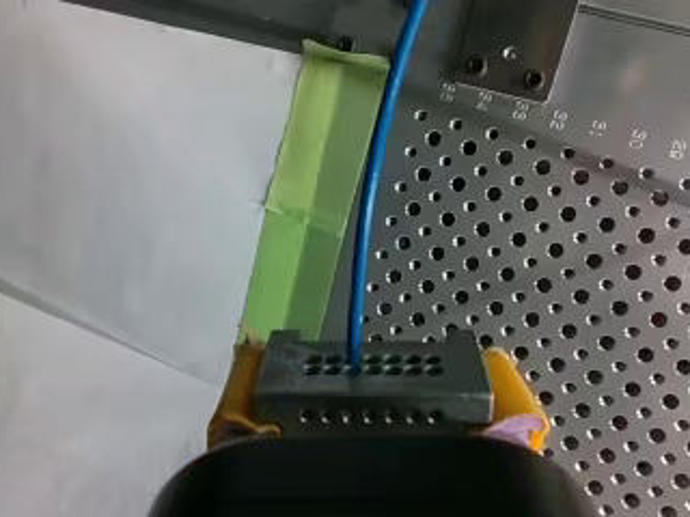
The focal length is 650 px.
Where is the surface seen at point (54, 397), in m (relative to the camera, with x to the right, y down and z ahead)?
(-0.200, 0.096, 0.454)

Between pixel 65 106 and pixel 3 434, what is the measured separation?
0.792 ft

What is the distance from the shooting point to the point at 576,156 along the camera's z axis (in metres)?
0.34

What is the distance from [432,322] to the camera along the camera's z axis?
0.37 meters

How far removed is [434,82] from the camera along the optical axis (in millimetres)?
352

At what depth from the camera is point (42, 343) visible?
0.45 m

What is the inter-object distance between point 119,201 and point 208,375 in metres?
0.12

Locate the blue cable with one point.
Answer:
(374, 179)

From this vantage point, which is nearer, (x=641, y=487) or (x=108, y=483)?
(x=641, y=487)

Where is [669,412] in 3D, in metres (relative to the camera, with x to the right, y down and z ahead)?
(0.173, 0.082, 0.340)

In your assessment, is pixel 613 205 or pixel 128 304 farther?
pixel 128 304

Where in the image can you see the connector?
(374, 380)

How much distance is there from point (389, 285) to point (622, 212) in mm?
130

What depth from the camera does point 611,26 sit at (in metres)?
0.33

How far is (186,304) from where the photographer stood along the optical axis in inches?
16.18

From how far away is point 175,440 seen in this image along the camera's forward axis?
42.7 centimetres

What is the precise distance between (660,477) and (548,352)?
0.09m

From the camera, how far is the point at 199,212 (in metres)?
0.40

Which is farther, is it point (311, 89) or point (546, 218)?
point (311, 89)
